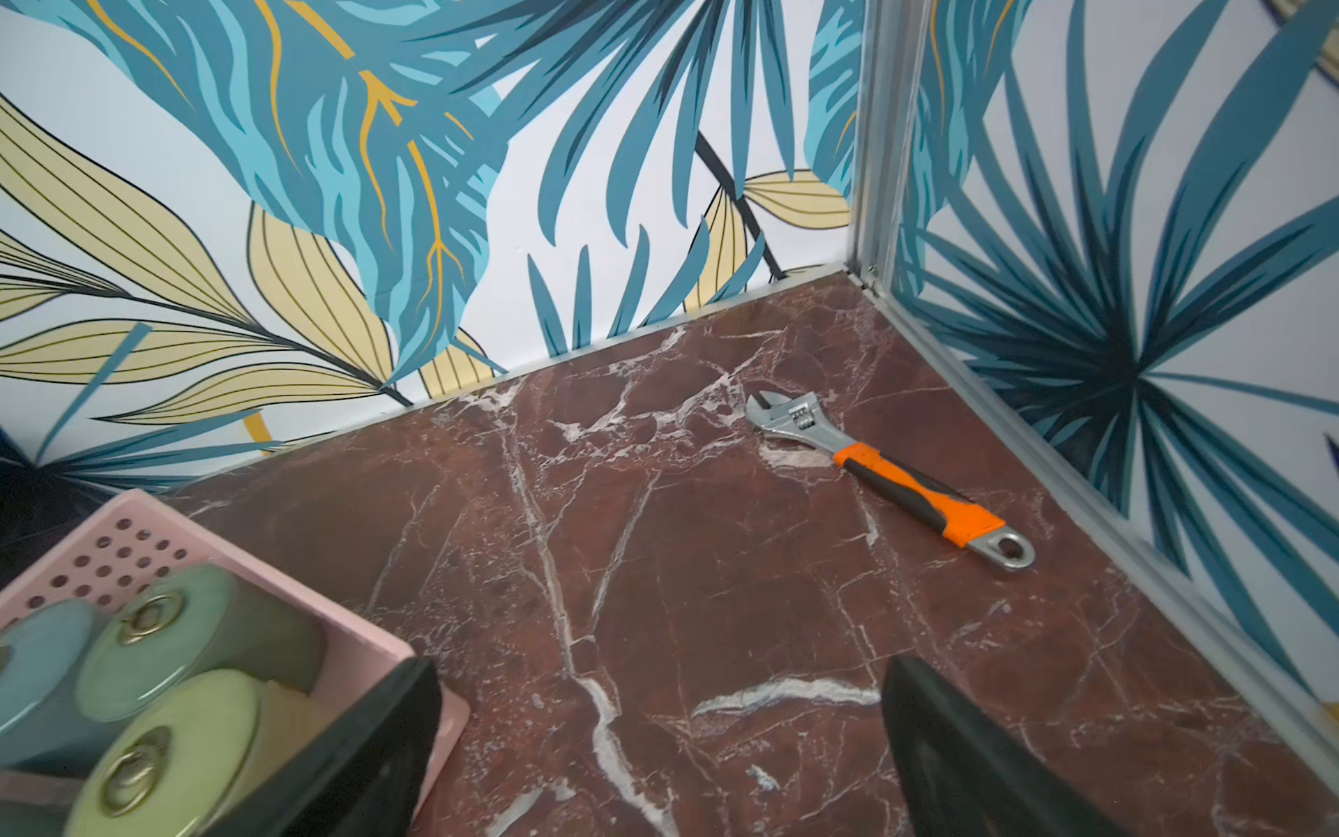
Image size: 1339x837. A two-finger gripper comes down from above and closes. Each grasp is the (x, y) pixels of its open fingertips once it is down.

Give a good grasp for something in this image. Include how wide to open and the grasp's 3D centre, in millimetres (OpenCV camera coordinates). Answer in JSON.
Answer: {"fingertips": [[848, 491], [880, 448]], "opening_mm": 43, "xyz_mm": [147, 38, 334]}

